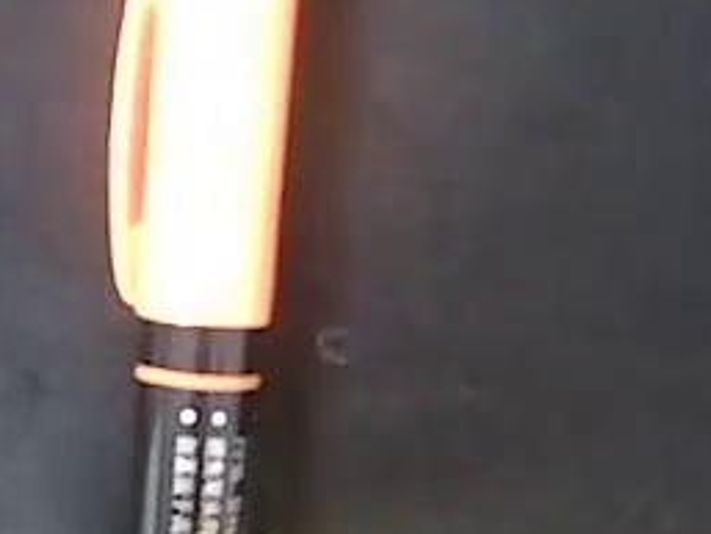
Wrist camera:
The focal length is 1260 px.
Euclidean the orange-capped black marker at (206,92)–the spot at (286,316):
2.8 cm
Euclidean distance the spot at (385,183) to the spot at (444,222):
0.8 cm
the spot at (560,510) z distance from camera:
14.2 cm
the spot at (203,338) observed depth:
12.8 cm
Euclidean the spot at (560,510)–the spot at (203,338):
4.5 cm
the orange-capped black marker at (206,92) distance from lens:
12.8 cm
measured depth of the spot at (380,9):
13.8 cm
